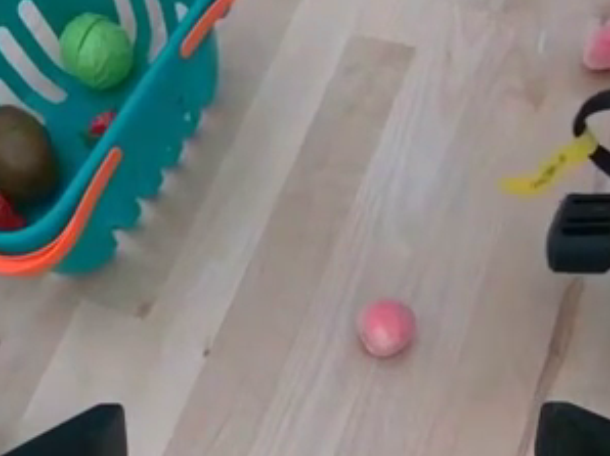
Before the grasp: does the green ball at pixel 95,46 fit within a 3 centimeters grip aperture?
no
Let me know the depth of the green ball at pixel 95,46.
44.5 centimeters
